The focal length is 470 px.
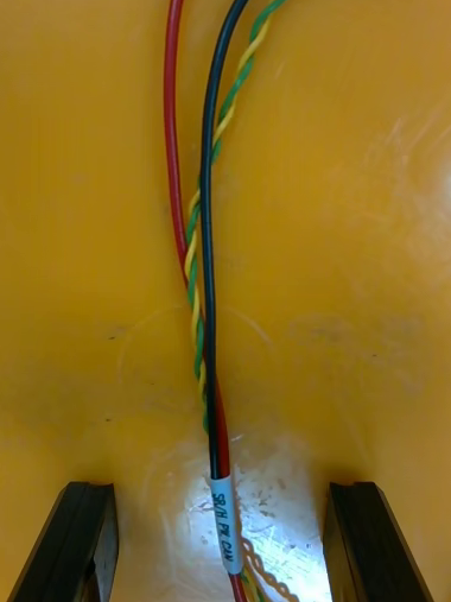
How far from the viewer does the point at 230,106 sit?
0.077 m

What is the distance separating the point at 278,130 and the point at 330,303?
3.3 cm

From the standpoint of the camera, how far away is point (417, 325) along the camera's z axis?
90 millimetres

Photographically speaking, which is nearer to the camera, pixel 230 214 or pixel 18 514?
pixel 230 214

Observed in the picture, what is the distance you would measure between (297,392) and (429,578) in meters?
0.059

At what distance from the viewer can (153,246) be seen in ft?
0.277

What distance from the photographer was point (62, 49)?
7.3cm

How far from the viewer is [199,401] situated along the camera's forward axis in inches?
3.76

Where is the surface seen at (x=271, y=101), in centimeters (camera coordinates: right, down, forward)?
(0.8, -3.3, 7.6)

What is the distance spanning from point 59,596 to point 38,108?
0.257ft

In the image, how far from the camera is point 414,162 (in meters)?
0.080

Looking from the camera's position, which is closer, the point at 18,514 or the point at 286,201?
the point at 286,201

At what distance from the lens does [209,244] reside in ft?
0.274

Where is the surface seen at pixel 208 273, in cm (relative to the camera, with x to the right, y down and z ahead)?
(-0.3, -0.5, 8.5)

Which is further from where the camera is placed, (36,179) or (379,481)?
(379,481)

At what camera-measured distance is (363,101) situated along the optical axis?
76 mm

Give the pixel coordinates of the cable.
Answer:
[208, 246]

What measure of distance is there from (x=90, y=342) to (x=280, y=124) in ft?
0.175
